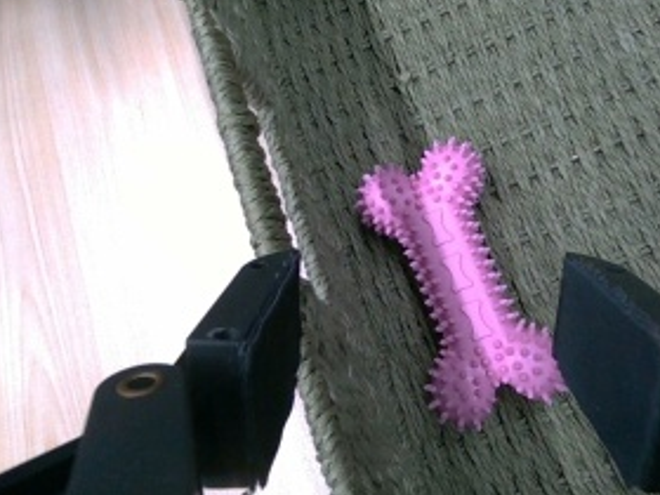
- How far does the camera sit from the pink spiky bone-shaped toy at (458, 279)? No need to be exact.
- 20 centimetres
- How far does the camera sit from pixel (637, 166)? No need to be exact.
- 22 centimetres
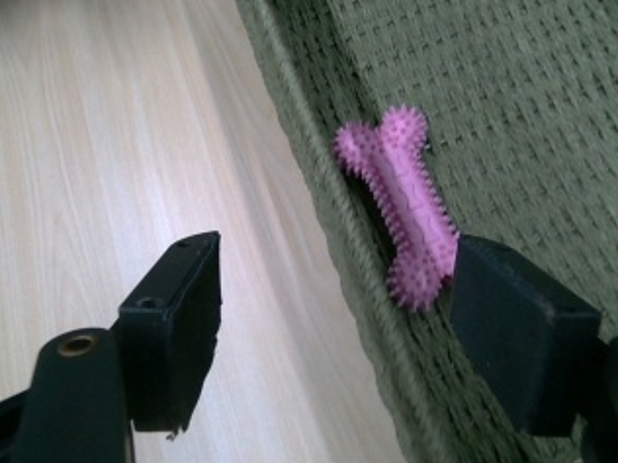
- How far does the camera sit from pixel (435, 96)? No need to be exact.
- 29 centimetres
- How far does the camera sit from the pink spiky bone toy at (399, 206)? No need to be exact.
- 24 centimetres
